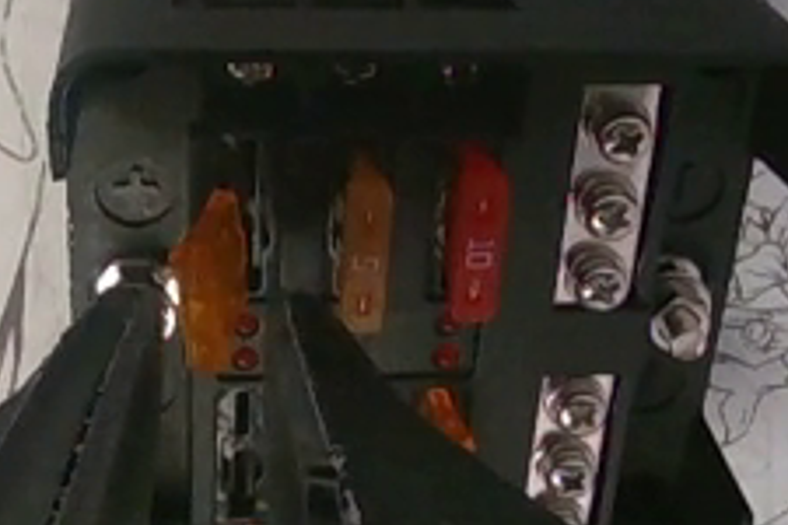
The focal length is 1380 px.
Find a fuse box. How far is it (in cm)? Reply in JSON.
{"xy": [481, 155], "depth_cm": 15.5}
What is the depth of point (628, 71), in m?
0.151
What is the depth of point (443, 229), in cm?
16.1
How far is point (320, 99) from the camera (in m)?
0.154
